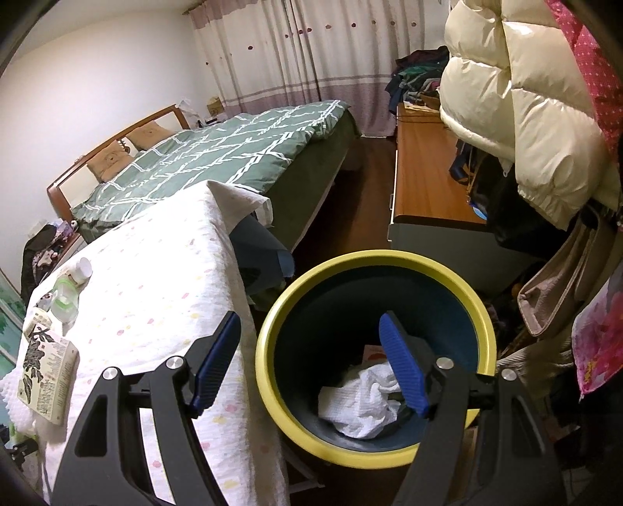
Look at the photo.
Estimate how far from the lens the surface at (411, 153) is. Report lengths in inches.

Roughly 30 inches from the viewpoint.

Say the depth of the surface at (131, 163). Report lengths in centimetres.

Roughly 165 centimetres from the viewpoint.

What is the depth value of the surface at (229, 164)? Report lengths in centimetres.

About 96 centimetres from the camera.

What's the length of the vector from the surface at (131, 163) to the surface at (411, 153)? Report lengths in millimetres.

roughly 2267 millimetres

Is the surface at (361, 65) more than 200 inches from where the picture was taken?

No.

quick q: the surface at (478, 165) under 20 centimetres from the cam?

No.

